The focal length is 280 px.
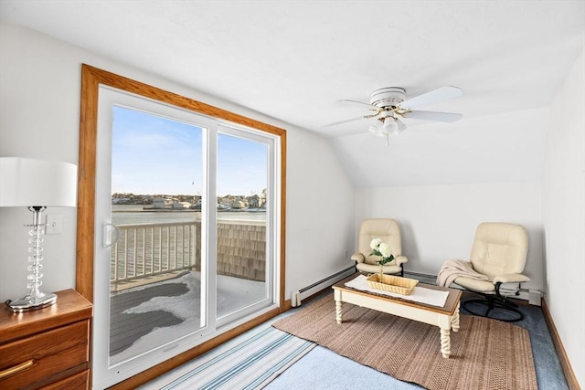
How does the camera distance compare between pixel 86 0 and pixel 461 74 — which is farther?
pixel 461 74

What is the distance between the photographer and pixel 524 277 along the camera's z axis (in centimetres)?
316

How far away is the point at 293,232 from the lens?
3666 millimetres

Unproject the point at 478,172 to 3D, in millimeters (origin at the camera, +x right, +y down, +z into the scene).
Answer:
(2605, -320, 3967)

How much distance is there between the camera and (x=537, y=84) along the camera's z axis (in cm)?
239

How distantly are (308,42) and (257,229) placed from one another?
213cm

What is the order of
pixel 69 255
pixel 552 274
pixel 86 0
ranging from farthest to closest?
1. pixel 552 274
2. pixel 69 255
3. pixel 86 0

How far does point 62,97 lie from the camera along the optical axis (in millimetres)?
1790

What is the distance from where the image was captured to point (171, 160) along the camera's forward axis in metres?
2.46

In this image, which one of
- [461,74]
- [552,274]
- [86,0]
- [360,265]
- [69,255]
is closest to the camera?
[86,0]

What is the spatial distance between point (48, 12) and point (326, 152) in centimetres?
344

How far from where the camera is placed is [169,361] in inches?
90.7

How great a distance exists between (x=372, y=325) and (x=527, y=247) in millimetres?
2210

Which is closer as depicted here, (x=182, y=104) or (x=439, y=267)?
(x=182, y=104)

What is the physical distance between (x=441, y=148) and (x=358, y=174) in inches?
55.0

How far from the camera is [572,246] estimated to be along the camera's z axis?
2035 mm

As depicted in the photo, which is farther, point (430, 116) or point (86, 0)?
point (430, 116)

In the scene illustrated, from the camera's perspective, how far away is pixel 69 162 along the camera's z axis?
182cm

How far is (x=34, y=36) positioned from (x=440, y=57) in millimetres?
2580

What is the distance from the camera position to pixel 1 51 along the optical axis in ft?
5.16

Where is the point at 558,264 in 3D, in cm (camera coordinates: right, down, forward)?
(239, 62, 255)

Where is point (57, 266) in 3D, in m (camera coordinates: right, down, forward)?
(-1.46, 0.44, 1.75)

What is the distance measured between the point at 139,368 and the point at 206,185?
1532 millimetres
